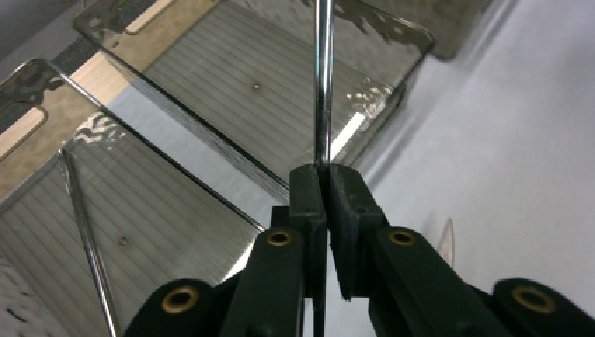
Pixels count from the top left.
Between point (563, 209) and the thin shiny metal stick at pixel (323, 84), the one more in the foreground is the thin shiny metal stick at pixel (323, 84).
Of the pair point (118, 322) and point (460, 113), the one farther out is point (460, 113).
Comparing point (539, 299) with point (336, 68), the object at greater depth is point (336, 68).
